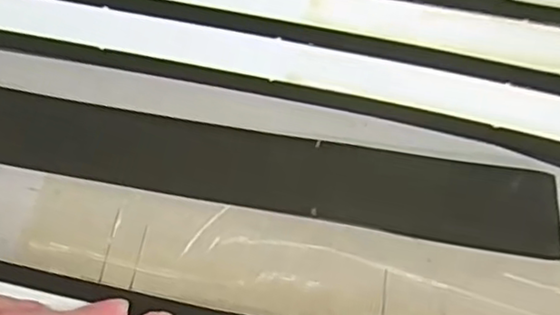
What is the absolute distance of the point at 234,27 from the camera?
0.983 ft

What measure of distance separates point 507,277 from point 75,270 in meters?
0.177

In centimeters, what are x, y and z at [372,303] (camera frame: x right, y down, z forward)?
(3.6, 5.8, 28.3)

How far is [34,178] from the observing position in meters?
0.279

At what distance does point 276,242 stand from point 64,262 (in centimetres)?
8.8

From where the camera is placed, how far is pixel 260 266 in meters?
0.281

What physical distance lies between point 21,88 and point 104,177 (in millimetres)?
59

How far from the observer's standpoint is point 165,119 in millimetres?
298

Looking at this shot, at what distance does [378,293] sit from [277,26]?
0.399 feet

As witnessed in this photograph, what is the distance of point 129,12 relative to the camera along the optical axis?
0.294 metres

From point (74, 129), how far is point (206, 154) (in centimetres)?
6.1

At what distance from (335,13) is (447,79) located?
0.188 feet

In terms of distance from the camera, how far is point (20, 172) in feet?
0.914

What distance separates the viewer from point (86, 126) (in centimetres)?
29.1

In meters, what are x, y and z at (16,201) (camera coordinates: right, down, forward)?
(-0.113, 0.019, 0.273)

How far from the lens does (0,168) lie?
0.912 feet

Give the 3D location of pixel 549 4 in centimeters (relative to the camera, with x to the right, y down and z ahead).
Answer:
(11.5, -6.7, 30.4)

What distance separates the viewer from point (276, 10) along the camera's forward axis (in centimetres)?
29.7
